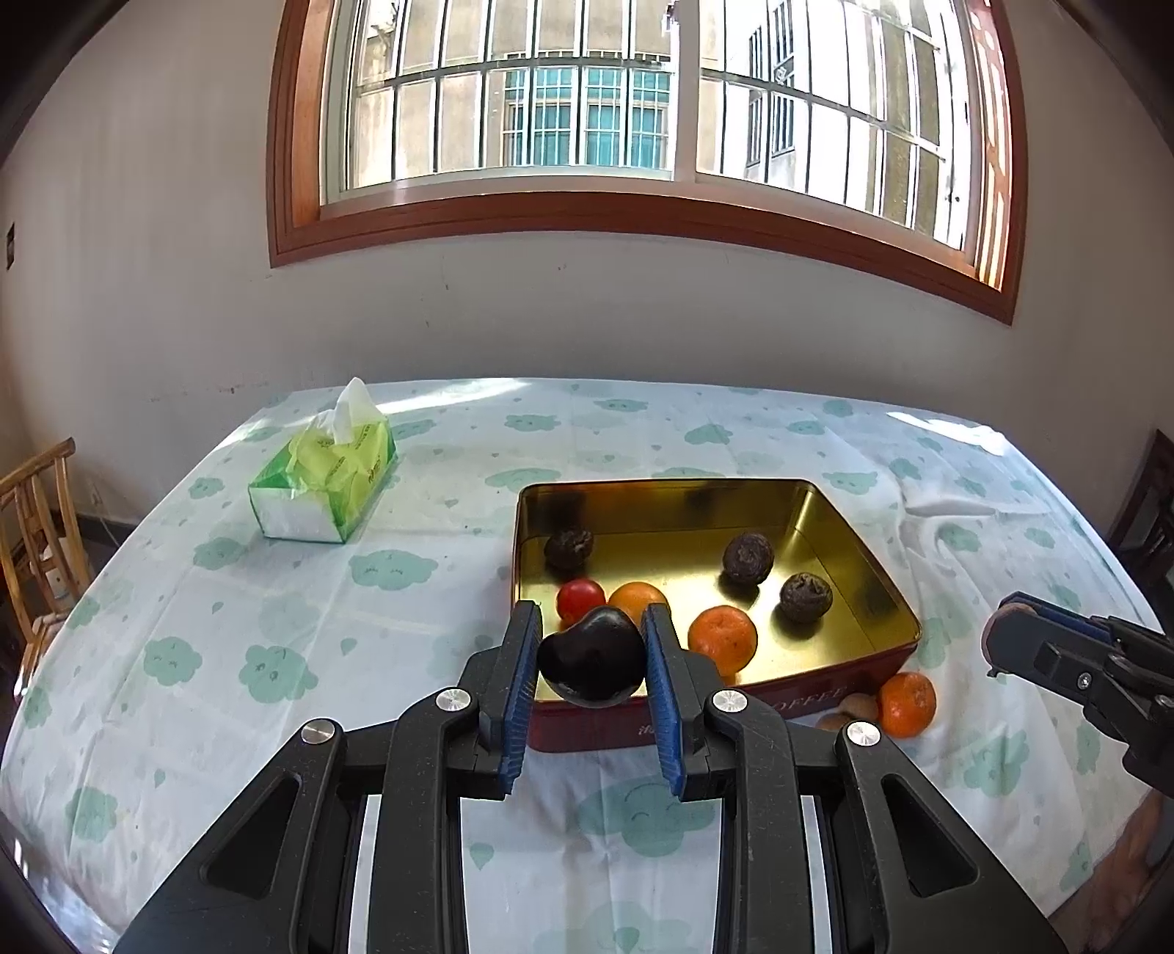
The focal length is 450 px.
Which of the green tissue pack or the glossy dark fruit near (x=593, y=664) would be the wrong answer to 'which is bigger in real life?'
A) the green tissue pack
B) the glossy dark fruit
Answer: B)
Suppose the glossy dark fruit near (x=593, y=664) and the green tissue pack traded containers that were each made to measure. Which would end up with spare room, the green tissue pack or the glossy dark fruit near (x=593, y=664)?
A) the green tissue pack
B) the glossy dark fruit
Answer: B)
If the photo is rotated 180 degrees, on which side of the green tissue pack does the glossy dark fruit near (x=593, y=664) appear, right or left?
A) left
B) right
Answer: A)
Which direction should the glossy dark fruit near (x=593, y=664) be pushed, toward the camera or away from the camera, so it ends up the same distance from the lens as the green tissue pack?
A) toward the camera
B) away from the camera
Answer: B)
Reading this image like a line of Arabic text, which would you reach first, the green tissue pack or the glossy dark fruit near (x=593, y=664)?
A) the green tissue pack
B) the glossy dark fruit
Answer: B)
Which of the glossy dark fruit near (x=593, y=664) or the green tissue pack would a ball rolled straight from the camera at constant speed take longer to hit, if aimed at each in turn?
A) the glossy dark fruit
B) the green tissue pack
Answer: B)
